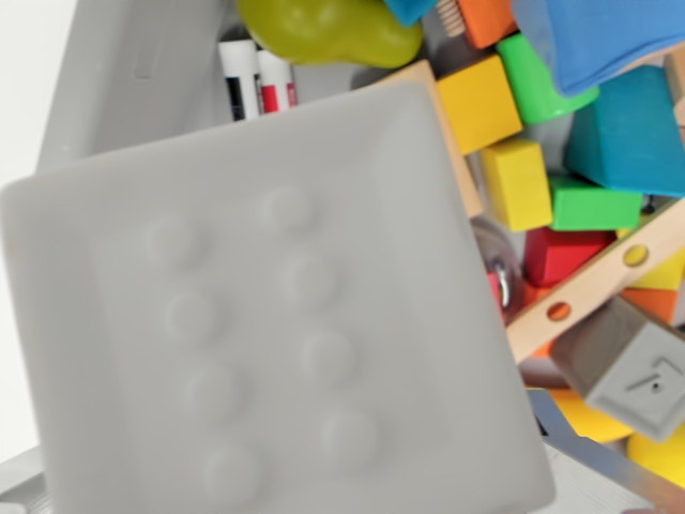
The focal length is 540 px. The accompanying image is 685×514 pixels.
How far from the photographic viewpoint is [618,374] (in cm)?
28.6

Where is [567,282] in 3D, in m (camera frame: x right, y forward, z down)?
(0.122, 0.305, 0.013)

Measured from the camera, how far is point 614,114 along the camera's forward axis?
28.5cm

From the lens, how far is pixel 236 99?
0.284m

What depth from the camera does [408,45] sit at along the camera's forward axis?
0.271m

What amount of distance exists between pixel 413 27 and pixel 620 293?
20.0cm

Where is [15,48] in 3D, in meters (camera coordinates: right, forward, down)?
(-0.187, 0.303, -0.117)

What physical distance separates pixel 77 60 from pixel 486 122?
7.51 inches

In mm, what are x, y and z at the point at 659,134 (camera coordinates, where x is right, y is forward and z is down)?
(159, 281, -64)

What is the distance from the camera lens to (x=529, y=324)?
317 millimetres

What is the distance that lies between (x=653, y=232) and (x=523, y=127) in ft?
0.298

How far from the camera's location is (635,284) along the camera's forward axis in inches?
12.90

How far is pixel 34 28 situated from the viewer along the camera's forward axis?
0.300 meters

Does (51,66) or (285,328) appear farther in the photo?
(51,66)

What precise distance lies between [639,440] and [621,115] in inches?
8.27

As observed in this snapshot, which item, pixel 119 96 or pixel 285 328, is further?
pixel 119 96

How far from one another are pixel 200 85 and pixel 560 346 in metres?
0.254

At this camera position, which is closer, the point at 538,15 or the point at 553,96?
the point at 538,15

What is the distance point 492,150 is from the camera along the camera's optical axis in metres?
0.289

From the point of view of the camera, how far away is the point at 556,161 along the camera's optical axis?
0.324m

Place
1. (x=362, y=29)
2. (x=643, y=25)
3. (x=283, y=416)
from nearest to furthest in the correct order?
(x=283, y=416) → (x=643, y=25) → (x=362, y=29)

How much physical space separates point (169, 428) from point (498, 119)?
0.249m

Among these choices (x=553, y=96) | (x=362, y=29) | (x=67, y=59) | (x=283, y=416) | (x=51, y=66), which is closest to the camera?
(x=283, y=416)
